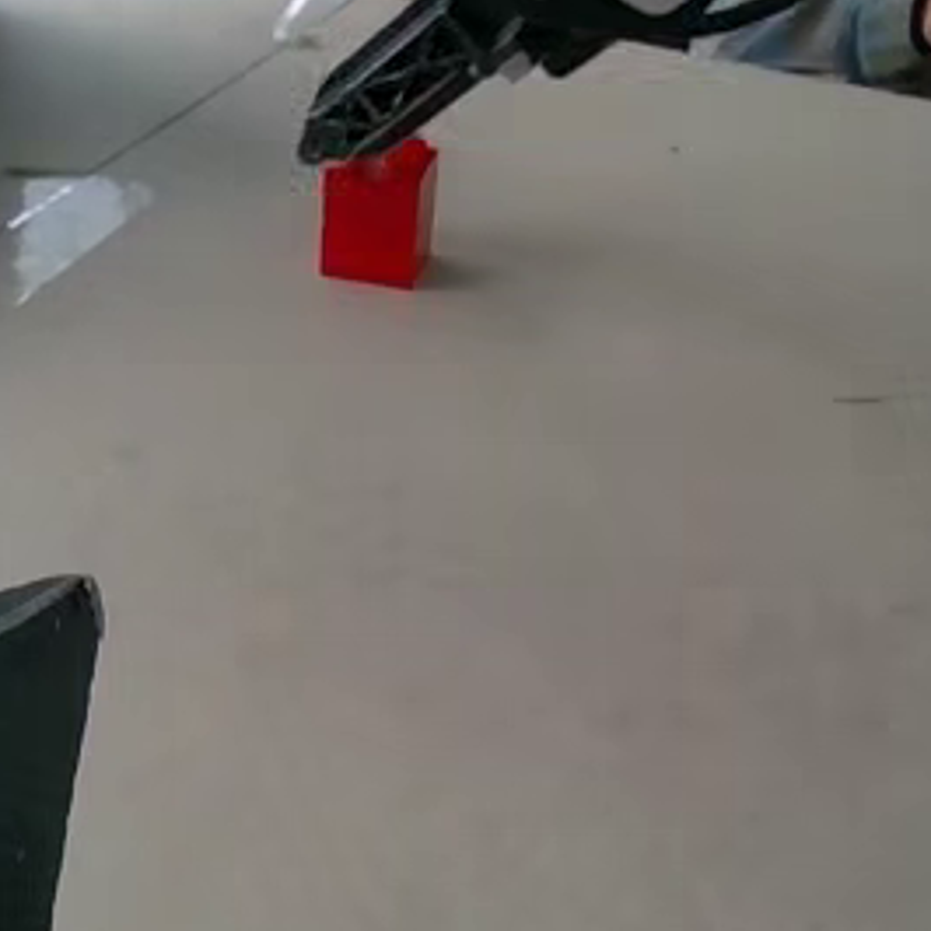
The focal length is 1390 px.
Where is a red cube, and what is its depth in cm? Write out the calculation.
Location: (376, 197)
Edge pixels: (379, 155), (379, 281)
Size in the image = 281 − 155 = 126 px
Real size ≈ 3.7 cm
Distance = focal length × real size ÷ size in the image = 1390 × 3.7 ÷ 126 = 40.8 cm
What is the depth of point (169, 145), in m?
0.485
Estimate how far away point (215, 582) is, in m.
0.295
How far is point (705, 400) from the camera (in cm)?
37.4
